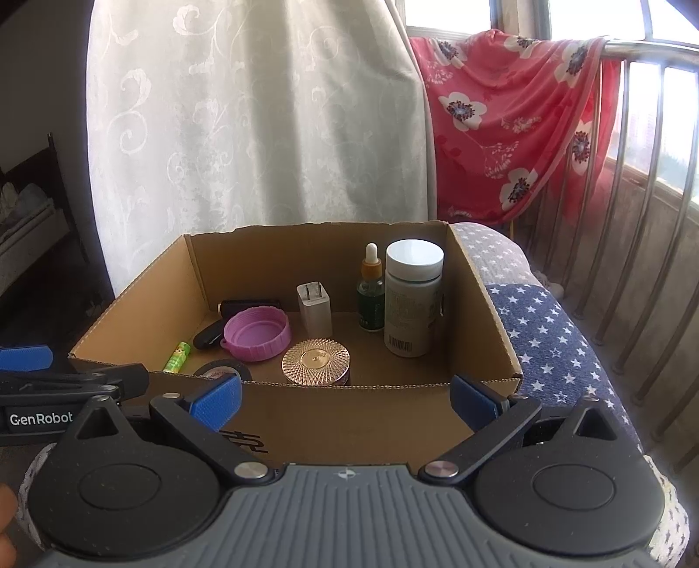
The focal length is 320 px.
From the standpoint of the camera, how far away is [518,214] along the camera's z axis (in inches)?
45.93

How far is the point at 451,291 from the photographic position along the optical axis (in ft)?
1.028

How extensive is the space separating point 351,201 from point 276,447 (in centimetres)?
104.2

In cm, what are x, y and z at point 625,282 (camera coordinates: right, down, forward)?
(90.8, -5.4, 77.5)

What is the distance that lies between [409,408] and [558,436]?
3.93 inches

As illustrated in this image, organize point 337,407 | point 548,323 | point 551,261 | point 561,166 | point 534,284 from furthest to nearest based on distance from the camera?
point 551,261 > point 561,166 > point 534,284 > point 548,323 > point 337,407

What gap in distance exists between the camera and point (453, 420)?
16.3 centimetres

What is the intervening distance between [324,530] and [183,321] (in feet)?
1.175

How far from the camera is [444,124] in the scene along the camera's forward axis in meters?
1.261

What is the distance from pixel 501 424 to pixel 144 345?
0.313m

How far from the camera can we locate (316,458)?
7.85 inches

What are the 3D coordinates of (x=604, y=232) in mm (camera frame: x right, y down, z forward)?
(893, -231, 855)

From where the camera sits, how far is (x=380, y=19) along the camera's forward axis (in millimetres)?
779

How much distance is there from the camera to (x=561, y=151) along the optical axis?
89.9 centimetres

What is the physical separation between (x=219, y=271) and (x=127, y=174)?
258 millimetres

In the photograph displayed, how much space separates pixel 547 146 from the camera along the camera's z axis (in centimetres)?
93.6

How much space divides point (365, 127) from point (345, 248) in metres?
0.833

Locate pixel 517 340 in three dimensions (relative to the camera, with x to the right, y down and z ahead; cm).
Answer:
(18.9, 4.6, 32.6)

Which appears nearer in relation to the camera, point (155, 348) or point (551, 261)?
point (155, 348)

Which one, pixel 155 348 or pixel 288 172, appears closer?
pixel 155 348

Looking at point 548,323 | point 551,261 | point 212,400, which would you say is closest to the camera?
point 212,400

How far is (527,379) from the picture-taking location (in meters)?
0.280

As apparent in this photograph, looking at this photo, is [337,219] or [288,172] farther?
[337,219]
